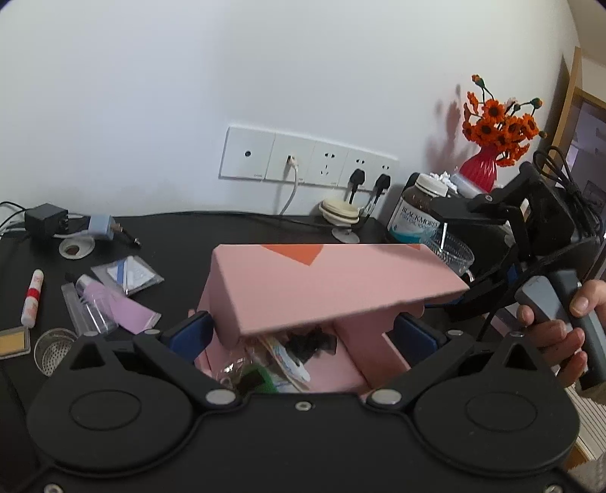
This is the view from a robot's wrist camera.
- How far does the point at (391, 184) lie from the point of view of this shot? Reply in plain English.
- Approximately 67.4 cm.
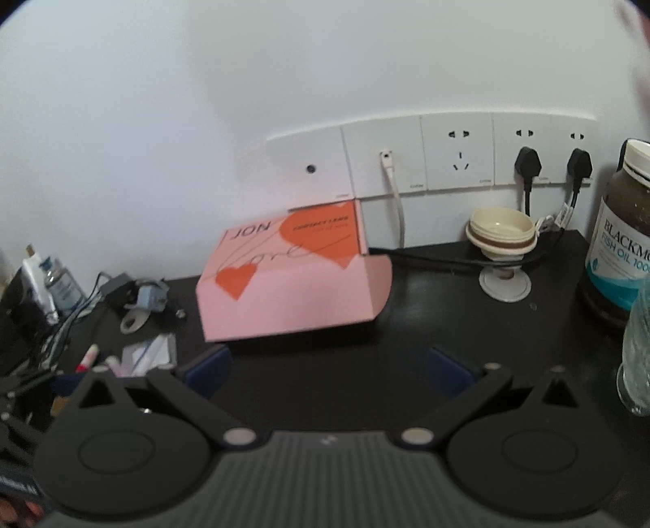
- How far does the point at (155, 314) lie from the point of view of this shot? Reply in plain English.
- Approximately 36.5 cm.
